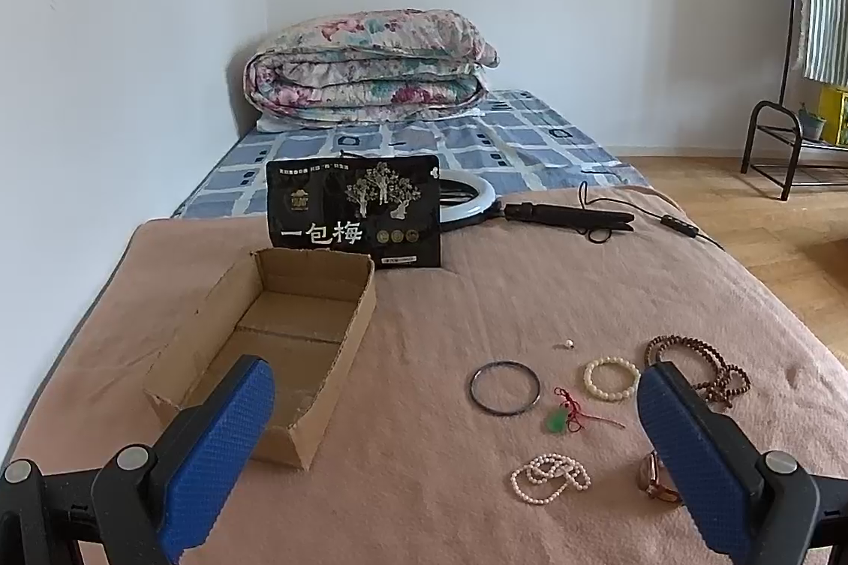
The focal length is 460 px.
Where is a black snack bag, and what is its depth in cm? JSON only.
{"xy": [364, 205], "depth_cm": 60.8}
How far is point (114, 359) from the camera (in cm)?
43.4
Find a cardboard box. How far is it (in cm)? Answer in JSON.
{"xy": [297, 310], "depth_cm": 53.4}
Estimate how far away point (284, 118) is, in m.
1.270
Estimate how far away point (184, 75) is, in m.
0.881
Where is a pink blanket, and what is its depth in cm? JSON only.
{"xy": [405, 543], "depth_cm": 29.1}
